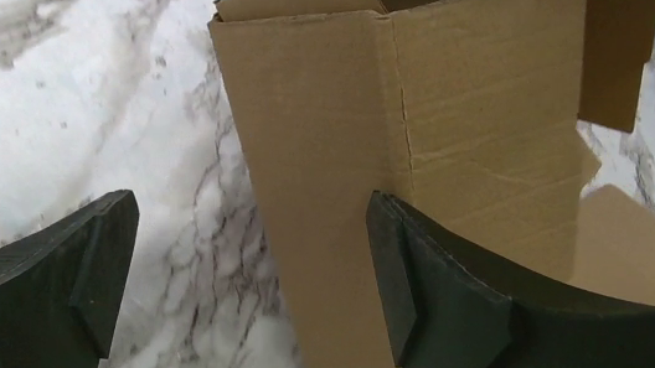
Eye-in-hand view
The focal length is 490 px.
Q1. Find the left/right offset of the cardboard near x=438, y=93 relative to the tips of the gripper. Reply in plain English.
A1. The sideways correction needed to align the end effector with the cardboard near x=438, y=93 is 2.1 in to the right.

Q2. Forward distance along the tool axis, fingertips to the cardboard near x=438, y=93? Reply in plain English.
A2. The forward offset of the cardboard near x=438, y=93 from the gripper's fingertips along the gripper's axis is 0.6 in.

